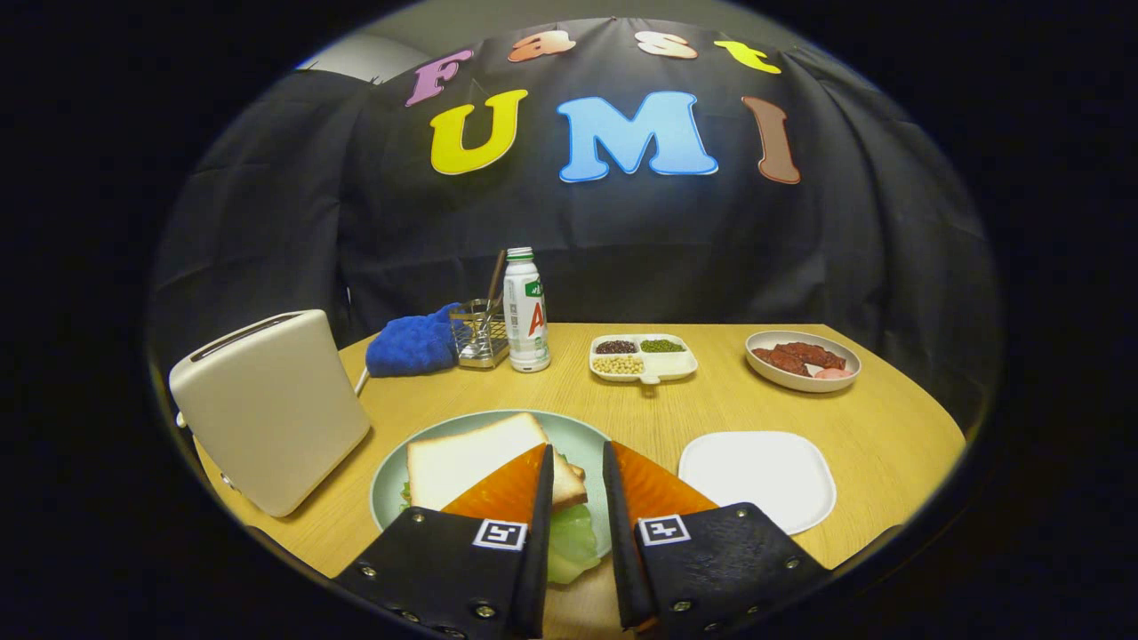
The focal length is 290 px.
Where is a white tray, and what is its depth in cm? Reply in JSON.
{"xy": [673, 365], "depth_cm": 43.2}
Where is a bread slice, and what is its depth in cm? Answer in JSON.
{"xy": [452, 450], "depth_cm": 18.0}
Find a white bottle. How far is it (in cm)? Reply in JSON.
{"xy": [523, 292], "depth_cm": 42.7}
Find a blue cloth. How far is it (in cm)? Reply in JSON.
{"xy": [412, 345], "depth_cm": 44.7}
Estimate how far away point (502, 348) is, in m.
0.513
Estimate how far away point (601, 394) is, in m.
0.393
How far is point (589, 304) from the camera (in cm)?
70.4
